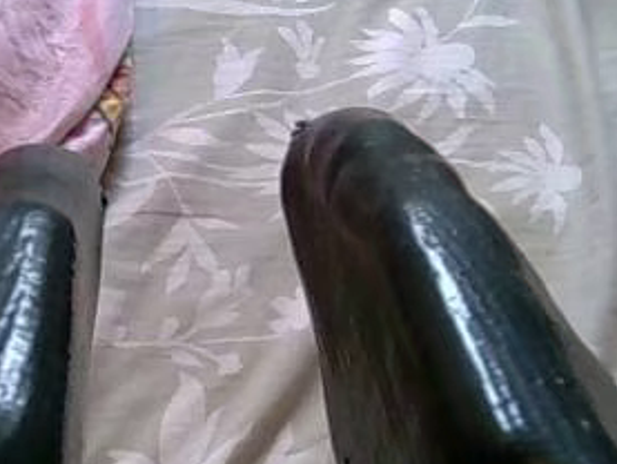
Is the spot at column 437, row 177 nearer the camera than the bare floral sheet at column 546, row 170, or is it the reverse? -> The spot at column 437, row 177
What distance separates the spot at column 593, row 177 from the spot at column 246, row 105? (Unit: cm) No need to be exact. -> About 19 cm
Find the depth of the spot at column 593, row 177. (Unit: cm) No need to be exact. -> About 50 cm
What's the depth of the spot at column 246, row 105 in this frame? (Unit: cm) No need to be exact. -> About 50 cm
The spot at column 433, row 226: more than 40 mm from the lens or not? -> Yes
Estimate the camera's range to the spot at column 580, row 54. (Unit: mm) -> About 566 mm
